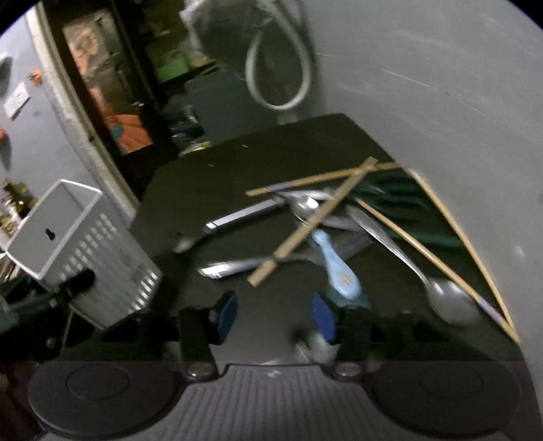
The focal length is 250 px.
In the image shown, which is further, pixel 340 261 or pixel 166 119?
pixel 166 119

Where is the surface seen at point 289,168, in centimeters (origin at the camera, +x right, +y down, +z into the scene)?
(2.4, -11.3, 41.4)

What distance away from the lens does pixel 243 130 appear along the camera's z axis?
118.0 centimetres

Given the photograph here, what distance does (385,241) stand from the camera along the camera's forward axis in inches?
9.47

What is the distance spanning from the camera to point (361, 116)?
44.3 centimetres

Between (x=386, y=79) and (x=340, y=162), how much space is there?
156mm

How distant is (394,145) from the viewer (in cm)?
34.8

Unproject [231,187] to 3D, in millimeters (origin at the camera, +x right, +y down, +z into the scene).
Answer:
(-74, -82, 421)

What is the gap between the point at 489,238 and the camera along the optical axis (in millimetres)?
180

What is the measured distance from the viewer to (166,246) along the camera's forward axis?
0.359 metres

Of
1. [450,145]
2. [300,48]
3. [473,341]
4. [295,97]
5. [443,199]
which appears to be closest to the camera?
[473,341]

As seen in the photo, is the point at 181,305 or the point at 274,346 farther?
the point at 181,305

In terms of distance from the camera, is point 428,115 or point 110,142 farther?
point 110,142

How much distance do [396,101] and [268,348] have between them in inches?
13.54

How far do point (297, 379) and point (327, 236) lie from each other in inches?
9.21

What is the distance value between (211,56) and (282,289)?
64.7 centimetres

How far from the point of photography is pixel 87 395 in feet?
0.118

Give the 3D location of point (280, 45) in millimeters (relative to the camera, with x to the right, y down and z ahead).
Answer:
(17, -546, 578)

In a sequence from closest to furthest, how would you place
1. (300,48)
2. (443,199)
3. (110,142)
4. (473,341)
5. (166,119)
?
(473,341)
(443,199)
(300,48)
(110,142)
(166,119)

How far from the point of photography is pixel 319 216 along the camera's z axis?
294 millimetres

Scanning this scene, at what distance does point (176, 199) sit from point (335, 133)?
13.17 inches

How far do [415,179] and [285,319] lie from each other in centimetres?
25.0

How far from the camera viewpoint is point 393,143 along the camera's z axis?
35.0 cm
